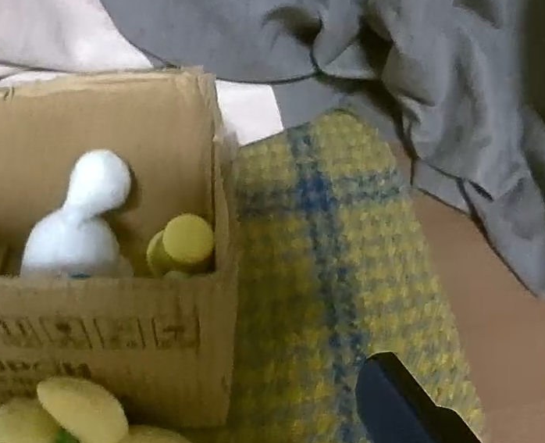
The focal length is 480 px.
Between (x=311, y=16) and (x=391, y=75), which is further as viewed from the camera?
(x=391, y=75)

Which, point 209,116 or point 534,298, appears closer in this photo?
point 209,116

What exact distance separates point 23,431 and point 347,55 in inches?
15.69

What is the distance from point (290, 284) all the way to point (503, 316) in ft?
0.58

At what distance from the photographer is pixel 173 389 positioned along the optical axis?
215 mm

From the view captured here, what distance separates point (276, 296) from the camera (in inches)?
13.35

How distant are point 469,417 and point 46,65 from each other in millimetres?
434

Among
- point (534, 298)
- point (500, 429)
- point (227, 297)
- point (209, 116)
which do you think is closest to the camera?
point (227, 297)

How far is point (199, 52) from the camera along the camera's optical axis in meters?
0.41

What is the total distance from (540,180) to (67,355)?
1.315ft

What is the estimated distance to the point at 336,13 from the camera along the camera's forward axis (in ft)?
1.22

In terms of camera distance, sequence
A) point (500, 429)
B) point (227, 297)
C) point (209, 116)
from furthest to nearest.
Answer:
point (500, 429) → point (209, 116) → point (227, 297)

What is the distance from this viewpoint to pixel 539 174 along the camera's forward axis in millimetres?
391

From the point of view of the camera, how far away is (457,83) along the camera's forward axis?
40.1 cm

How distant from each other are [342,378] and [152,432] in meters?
0.14

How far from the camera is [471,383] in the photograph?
298 millimetres

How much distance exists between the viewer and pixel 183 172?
0.30 metres

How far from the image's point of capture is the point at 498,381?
0.31 m

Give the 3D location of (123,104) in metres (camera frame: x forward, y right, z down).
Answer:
(0.263, -0.084, -0.068)

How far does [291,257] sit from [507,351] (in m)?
0.18

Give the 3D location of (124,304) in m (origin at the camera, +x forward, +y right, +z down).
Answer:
(0.160, -0.051, 0.029)

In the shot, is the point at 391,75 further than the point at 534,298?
Yes

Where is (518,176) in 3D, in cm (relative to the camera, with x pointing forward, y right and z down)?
(40.5, 23.0, -4.0)
